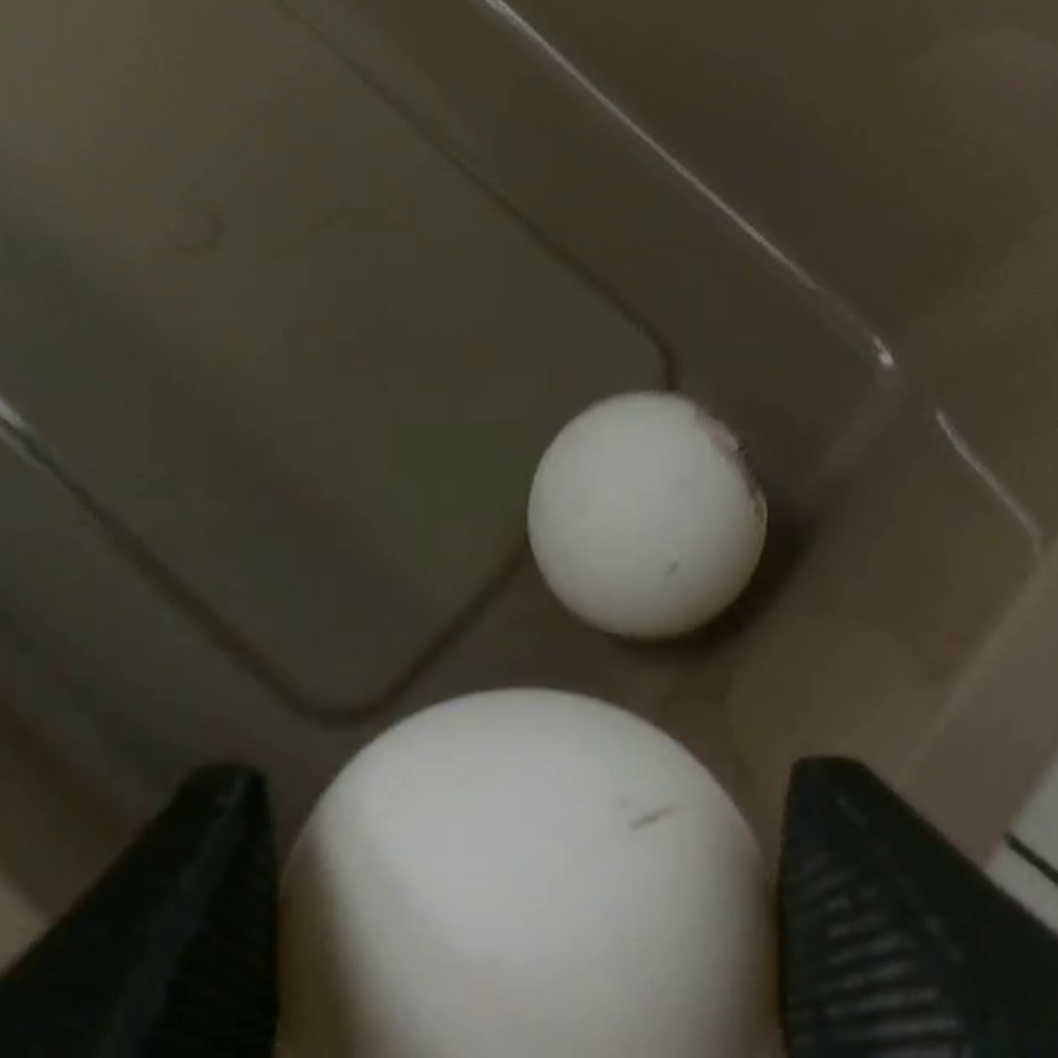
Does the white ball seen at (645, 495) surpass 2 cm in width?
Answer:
Yes.
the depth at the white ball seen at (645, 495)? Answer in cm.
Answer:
23.8 cm.
